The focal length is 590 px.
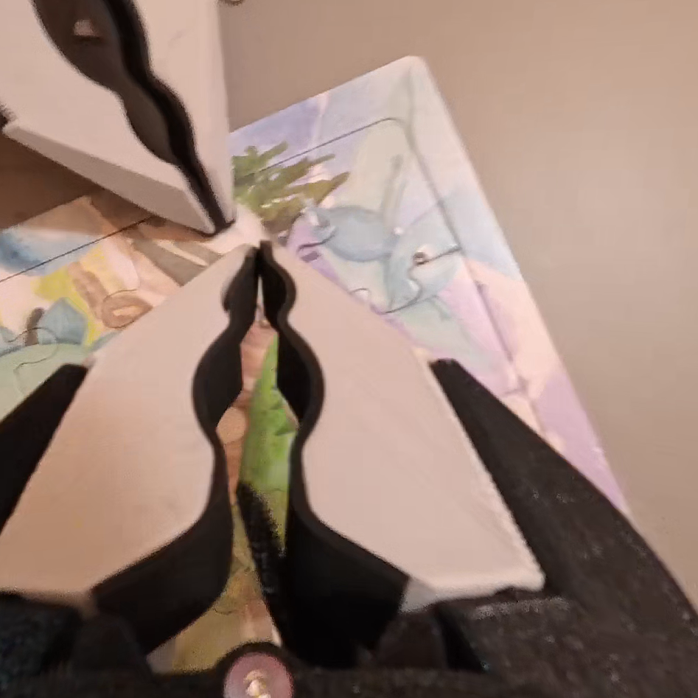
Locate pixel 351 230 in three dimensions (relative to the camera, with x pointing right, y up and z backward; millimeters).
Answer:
(-1, 38, -181)

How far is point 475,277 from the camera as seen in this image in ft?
0.605

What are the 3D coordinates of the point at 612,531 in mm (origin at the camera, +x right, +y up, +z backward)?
(29, -21, -76)

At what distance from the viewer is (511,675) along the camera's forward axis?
6.1 cm

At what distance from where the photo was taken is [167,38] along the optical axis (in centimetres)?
12.9

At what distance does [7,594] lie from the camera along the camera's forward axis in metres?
0.061

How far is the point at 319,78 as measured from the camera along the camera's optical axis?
180 millimetres

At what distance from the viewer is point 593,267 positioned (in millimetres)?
187

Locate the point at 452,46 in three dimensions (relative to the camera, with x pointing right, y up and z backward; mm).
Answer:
(30, 95, -184)

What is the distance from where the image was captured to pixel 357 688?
54 millimetres

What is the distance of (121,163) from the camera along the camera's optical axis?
0.137m

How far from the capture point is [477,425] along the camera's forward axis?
0.088 metres
